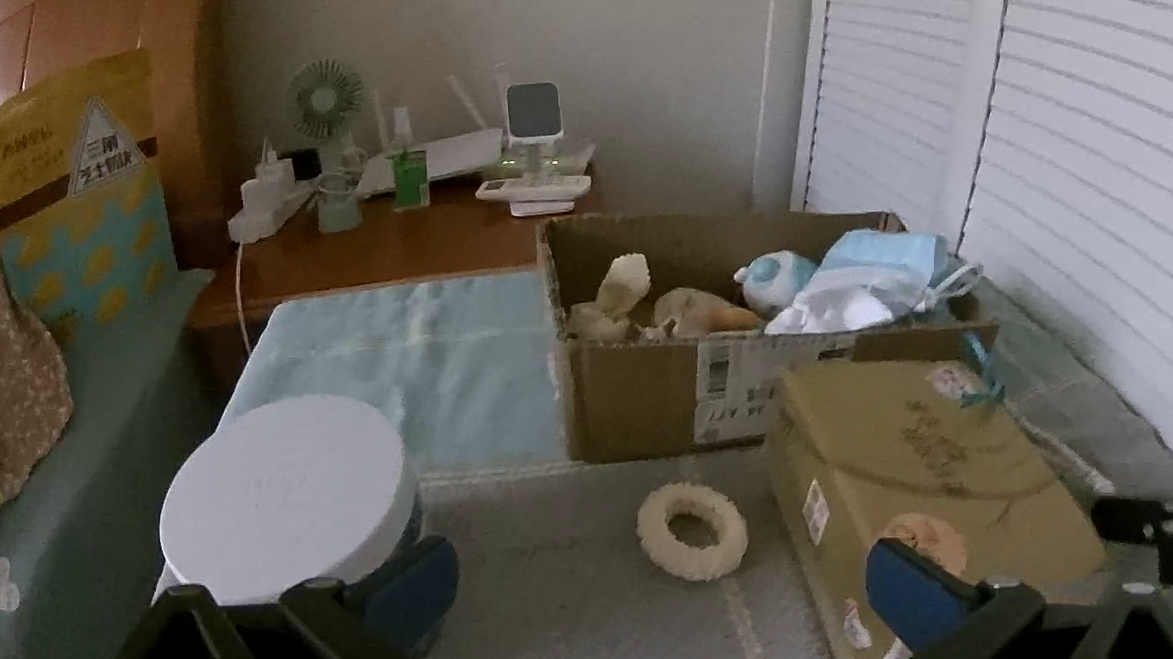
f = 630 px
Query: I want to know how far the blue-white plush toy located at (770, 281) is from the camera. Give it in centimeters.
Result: 35.2 centimeters
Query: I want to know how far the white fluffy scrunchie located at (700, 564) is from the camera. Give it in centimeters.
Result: 23.6 centimeters
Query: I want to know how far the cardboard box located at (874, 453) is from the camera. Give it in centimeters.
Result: 21.2 centimeters
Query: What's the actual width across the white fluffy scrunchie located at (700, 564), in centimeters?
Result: 4.5 centimeters
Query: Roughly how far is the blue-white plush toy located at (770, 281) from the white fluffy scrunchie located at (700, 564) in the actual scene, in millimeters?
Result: 180 millimeters
